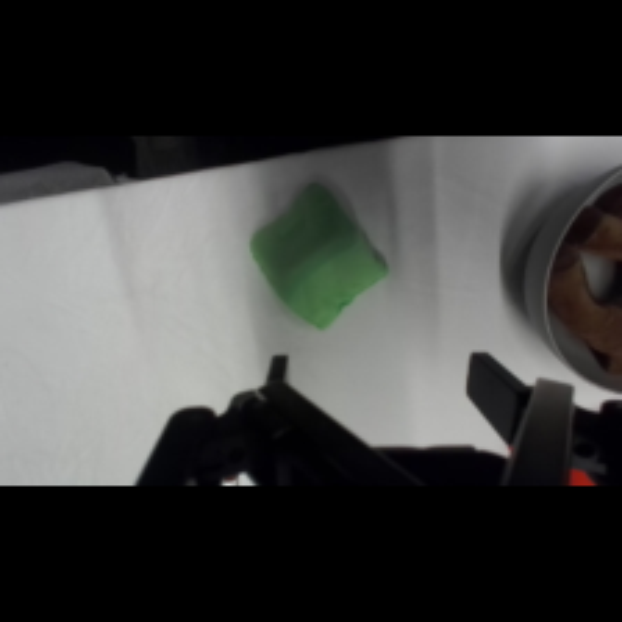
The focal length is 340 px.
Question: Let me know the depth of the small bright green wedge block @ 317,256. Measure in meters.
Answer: Roughly 0.256 meters.

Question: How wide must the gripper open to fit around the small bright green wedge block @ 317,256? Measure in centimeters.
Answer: Close to 8.2 centimeters.

